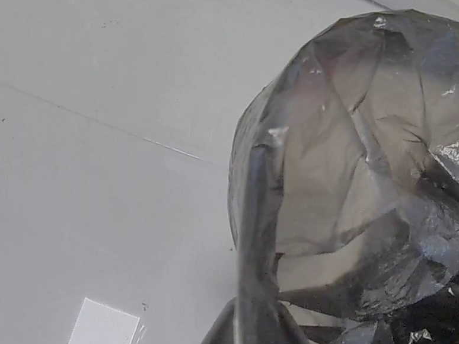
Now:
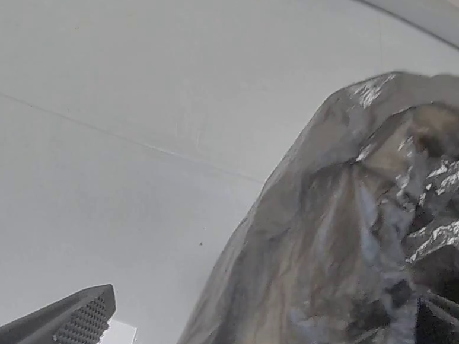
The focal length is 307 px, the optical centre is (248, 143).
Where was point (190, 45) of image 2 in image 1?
[218, 49]
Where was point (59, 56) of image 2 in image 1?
[86, 56]
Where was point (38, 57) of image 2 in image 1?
[64, 56]
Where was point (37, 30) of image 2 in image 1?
[62, 28]
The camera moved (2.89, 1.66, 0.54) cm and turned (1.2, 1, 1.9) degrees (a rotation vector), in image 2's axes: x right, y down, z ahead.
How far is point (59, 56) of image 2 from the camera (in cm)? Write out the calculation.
Match in image 1: (86, 56)
Lens distortion: too large to triangulate
Estimated depth ≈ 37.4 cm
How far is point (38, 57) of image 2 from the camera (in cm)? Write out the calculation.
Match in image 1: (64, 56)
Lens distortion: too large to triangulate
Estimated depth ≈ 36.6 cm
